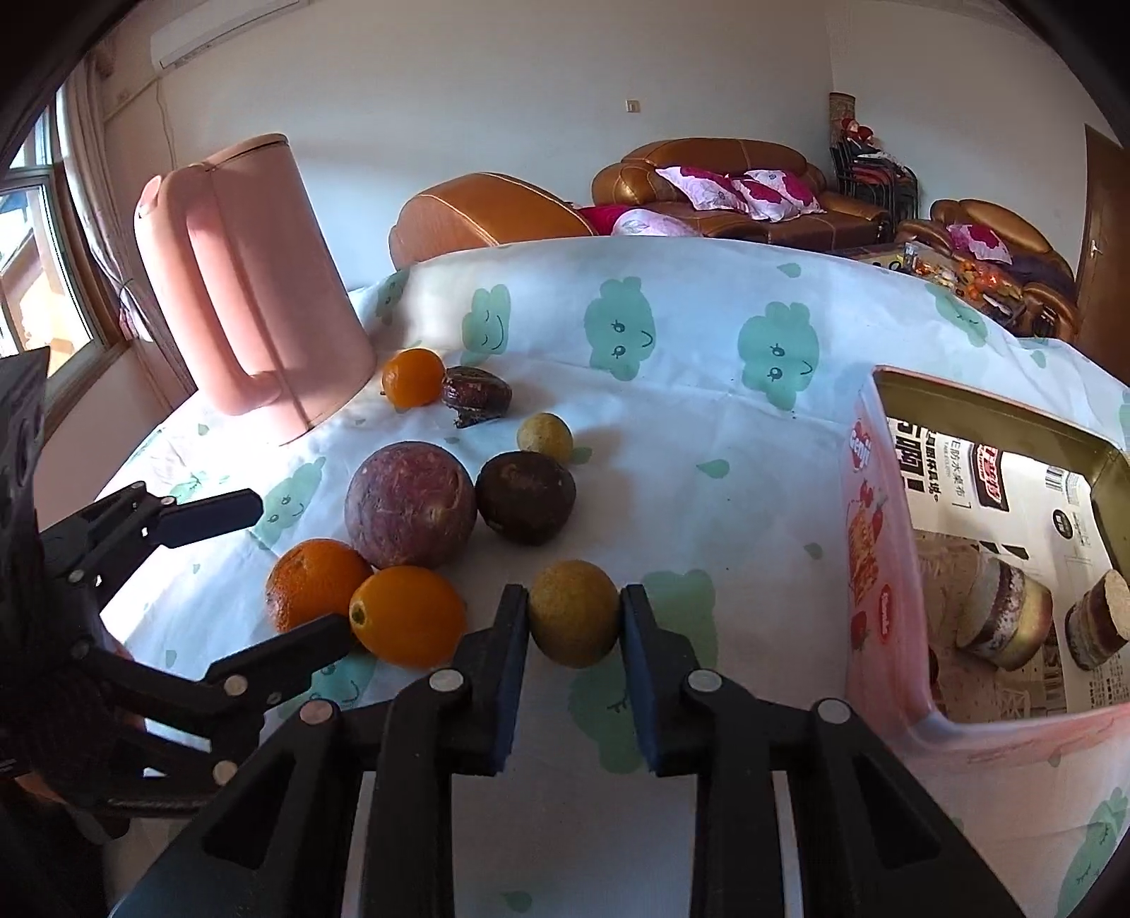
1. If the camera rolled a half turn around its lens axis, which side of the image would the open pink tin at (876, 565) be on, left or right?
left
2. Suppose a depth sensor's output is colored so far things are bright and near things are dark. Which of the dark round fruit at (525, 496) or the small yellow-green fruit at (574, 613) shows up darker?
the small yellow-green fruit
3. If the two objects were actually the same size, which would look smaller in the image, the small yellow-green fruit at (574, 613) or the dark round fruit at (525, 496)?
the dark round fruit
